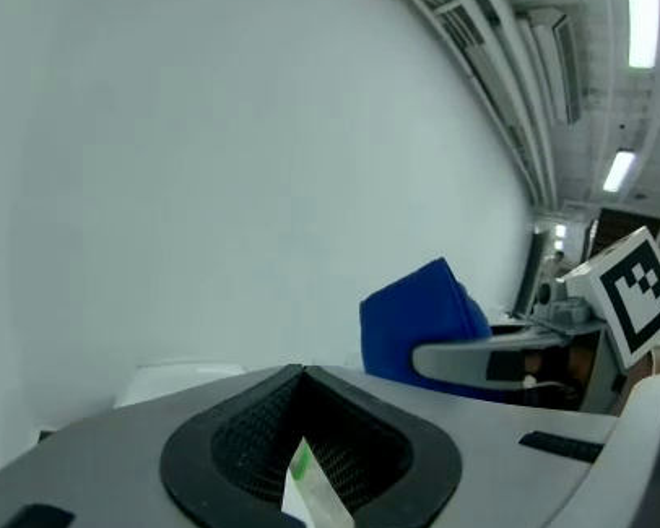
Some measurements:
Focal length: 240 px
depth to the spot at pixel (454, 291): 18.2cm
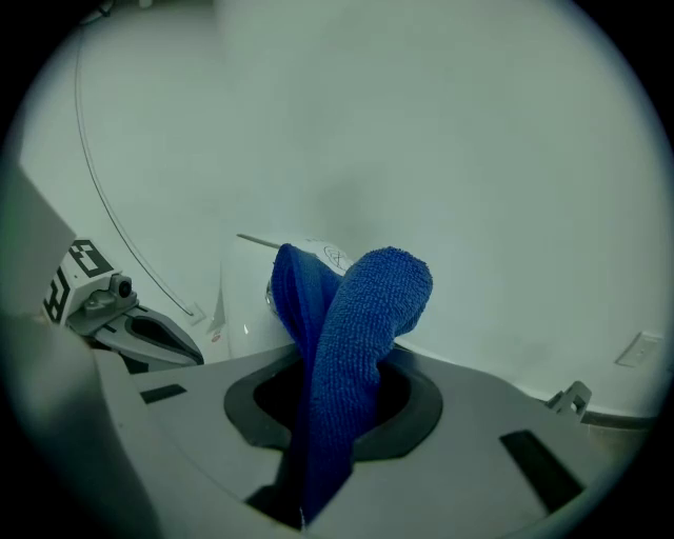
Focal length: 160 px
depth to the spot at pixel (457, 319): 33.3cm
